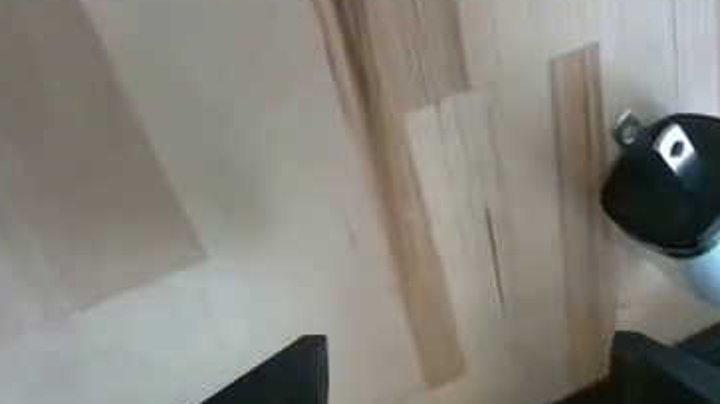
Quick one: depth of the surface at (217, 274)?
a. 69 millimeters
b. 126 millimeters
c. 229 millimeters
b.
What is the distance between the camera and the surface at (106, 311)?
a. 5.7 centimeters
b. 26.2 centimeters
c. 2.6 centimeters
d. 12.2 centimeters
d.
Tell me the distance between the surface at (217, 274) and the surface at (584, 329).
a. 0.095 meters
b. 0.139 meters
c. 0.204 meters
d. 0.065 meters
a.
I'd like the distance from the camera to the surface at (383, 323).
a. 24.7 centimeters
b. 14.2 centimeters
b.
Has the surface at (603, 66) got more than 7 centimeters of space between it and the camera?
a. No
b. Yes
b.
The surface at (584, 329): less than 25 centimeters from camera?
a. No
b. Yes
b.
